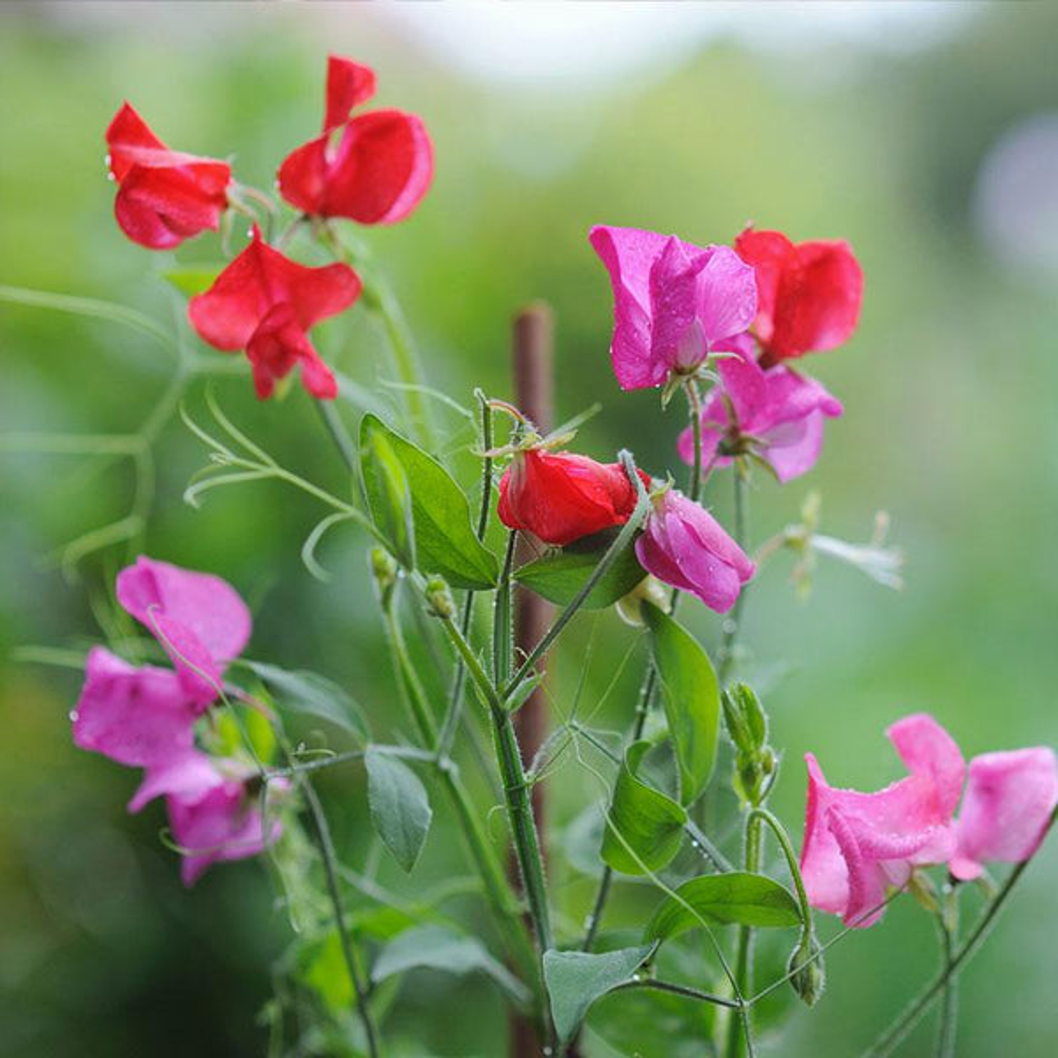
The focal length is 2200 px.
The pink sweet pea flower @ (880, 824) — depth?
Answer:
approx. 0.581 m
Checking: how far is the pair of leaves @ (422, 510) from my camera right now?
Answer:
approx. 0.546 m
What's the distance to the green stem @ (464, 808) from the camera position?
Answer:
approx. 0.639 m
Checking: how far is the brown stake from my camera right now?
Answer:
approx. 0.721 m
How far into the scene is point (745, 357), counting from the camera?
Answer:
approx. 0.587 m
